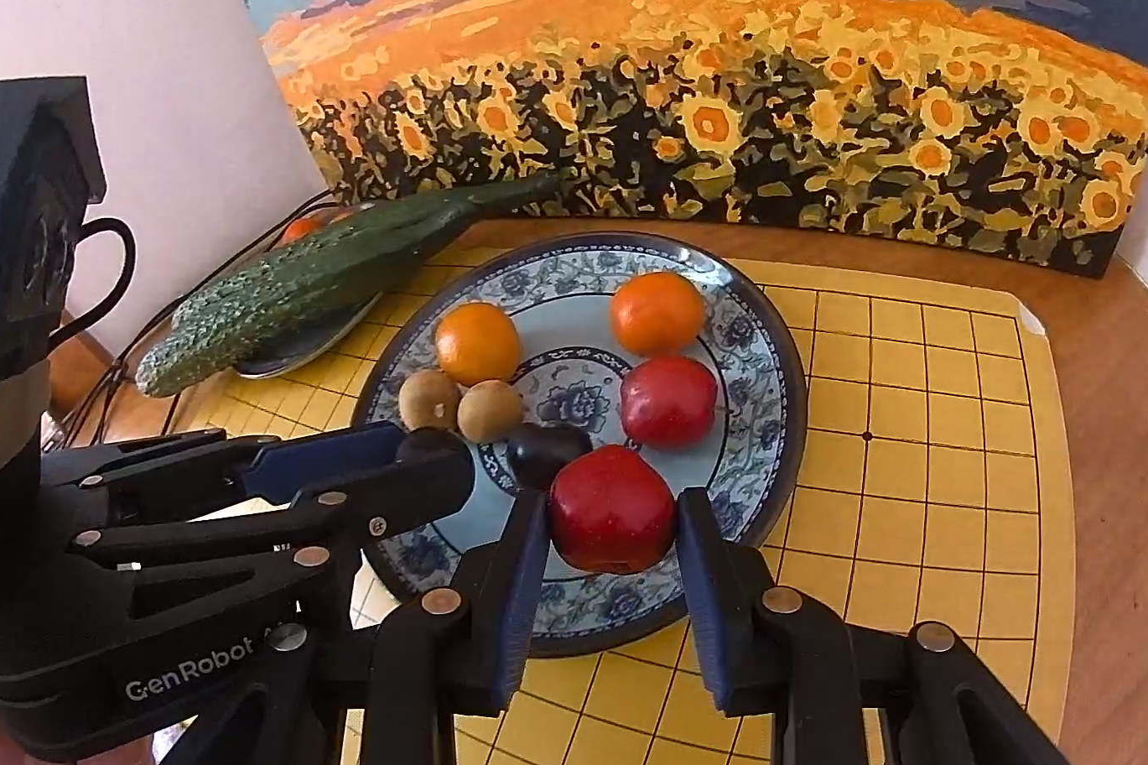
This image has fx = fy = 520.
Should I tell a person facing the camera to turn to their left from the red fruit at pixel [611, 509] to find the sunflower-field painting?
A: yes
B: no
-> A
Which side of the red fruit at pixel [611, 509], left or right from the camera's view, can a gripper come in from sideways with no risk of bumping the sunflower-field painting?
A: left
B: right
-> A
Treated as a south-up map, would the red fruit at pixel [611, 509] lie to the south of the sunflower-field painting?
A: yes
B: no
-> B
